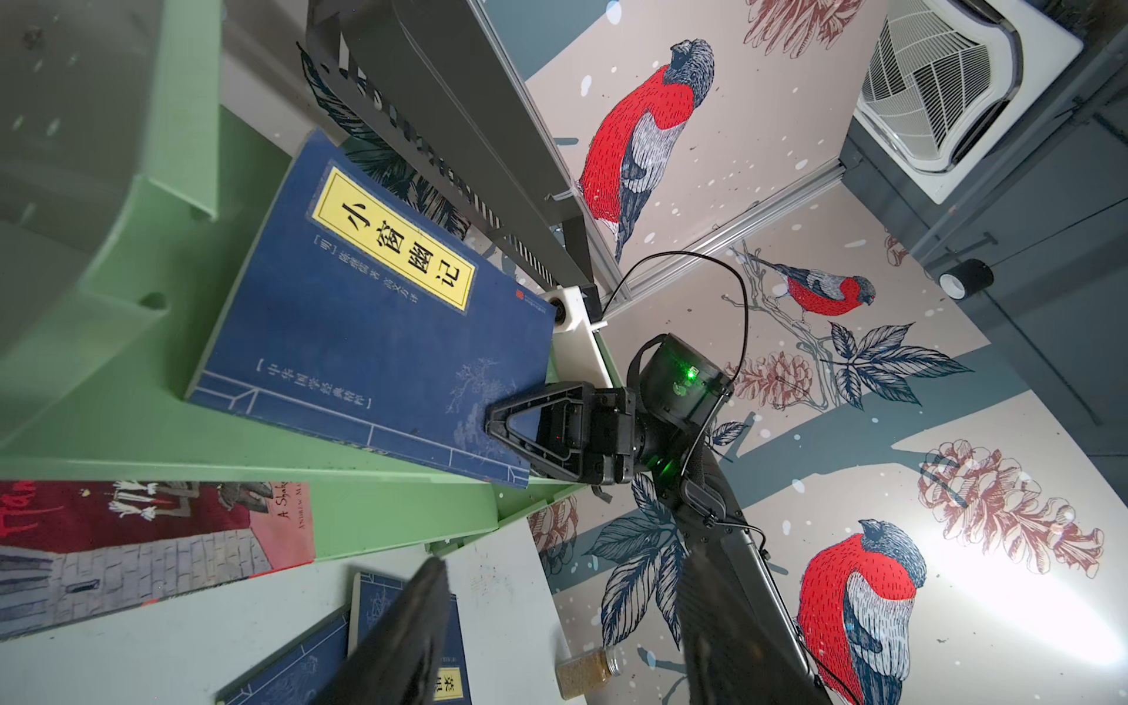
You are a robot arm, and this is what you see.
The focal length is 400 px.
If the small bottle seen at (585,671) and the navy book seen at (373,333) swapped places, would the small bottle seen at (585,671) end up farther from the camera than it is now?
no
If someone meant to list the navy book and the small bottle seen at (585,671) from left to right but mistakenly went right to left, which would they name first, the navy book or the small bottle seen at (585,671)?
the small bottle
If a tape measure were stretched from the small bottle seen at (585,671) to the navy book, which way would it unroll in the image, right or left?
left
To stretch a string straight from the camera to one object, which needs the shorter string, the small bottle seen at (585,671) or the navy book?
the navy book
